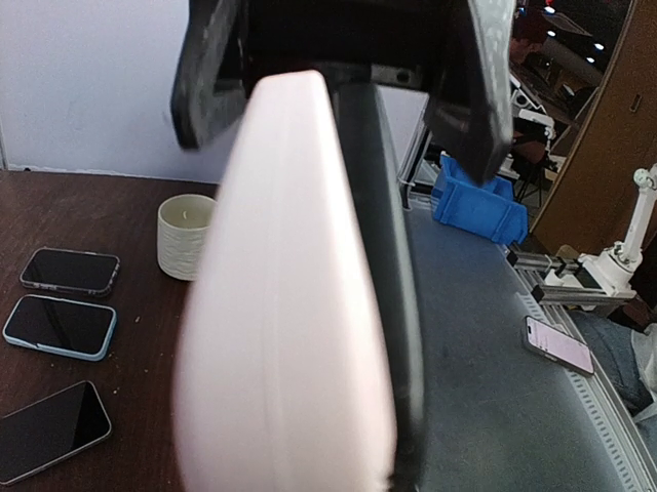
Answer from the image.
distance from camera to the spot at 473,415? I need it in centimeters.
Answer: 38.2
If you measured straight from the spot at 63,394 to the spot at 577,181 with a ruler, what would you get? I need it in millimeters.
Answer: 3245
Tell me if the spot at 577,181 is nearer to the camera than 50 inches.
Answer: No
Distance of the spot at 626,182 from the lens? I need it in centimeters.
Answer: 199.3
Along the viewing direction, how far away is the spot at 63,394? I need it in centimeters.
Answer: 26.3
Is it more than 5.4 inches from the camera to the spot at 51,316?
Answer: Yes
